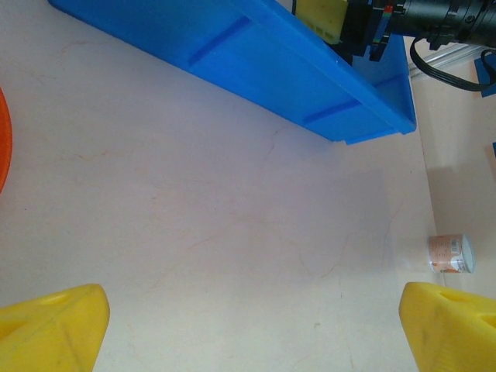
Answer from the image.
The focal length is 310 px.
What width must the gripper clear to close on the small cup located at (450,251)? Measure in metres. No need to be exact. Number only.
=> 0.09
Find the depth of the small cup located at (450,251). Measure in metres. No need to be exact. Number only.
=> 0.57
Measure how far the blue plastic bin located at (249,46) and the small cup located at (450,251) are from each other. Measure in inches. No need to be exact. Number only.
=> 23
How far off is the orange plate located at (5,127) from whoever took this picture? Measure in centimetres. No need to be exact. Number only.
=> 14
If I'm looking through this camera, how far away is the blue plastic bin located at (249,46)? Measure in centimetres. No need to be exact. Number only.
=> 21
